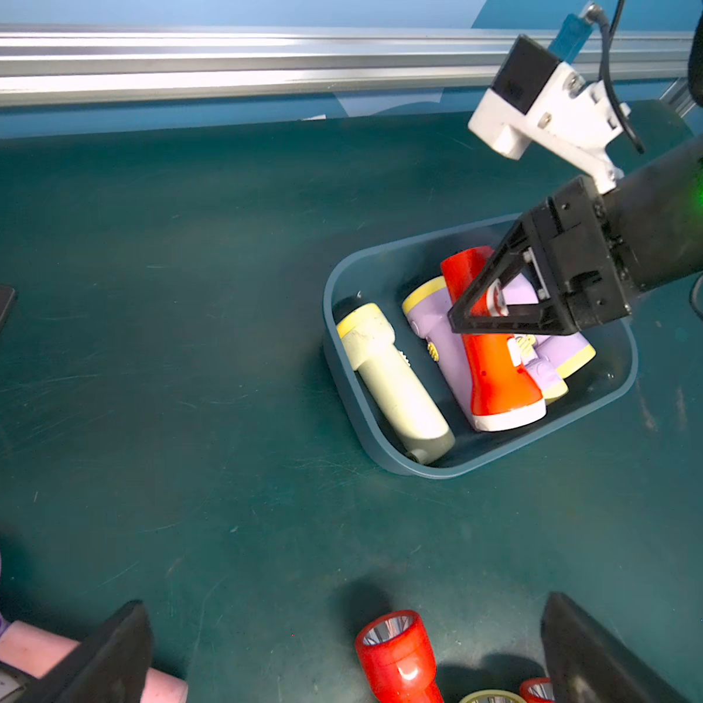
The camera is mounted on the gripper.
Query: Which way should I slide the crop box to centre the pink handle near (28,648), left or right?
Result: Left
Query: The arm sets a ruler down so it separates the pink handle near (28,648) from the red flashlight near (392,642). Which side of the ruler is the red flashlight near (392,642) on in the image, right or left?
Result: Right
